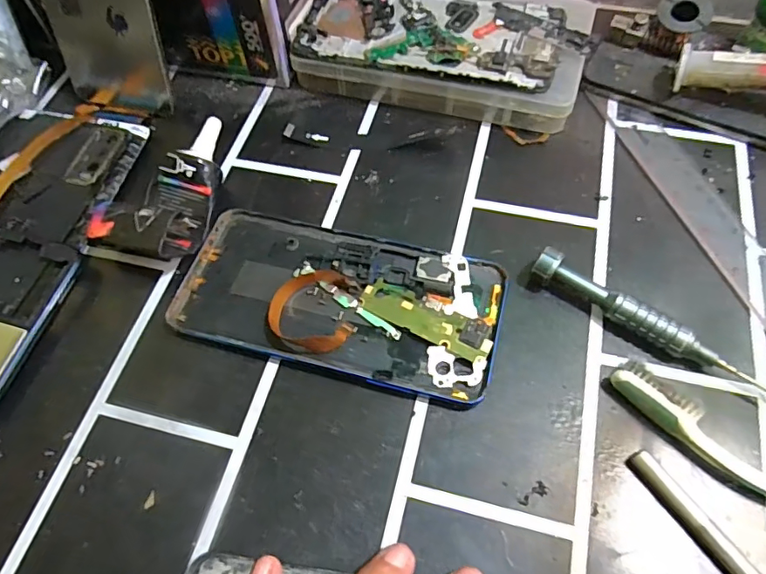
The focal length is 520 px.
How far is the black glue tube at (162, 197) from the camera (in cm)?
27.8
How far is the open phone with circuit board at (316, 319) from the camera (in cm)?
25.5
